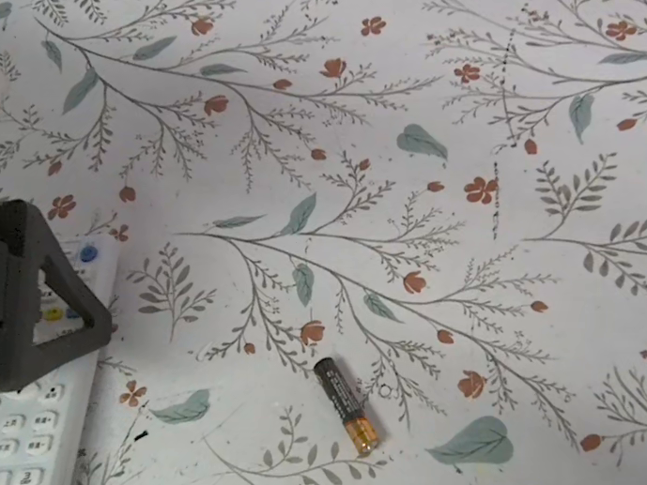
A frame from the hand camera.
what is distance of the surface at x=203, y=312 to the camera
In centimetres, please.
31.4 cm.
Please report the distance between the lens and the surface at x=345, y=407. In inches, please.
10.2 in.
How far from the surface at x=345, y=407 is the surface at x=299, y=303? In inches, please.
2.4 in.
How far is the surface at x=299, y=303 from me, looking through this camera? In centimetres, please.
30.5 cm.
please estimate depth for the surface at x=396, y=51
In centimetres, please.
39.0 cm.
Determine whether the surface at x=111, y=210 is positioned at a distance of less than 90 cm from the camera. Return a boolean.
True
